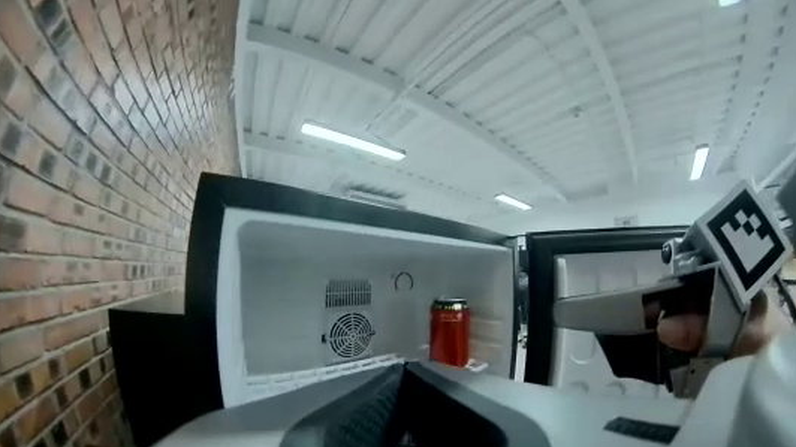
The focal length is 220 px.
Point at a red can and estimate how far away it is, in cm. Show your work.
Location: (451, 332)
Edge pixels: (430, 333), (469, 333)
Size in pixels = 469 − 430 = 39 px
True size ≈ 6.1 cm
Distance from the camera = focal length × true size ÷ size in pixels = 220 × 6.1 ÷ 39 = 34.4 cm
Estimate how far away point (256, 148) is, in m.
2.38
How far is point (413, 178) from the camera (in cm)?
346.5
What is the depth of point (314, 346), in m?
0.34
